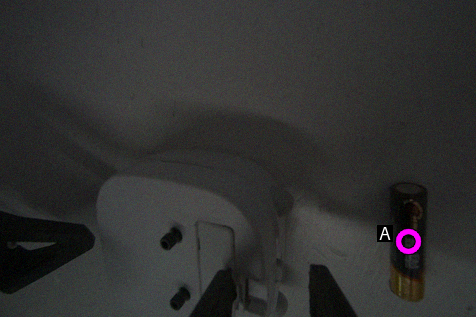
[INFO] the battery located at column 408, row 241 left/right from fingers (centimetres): right: 6.5
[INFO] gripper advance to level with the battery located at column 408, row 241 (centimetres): 1.0
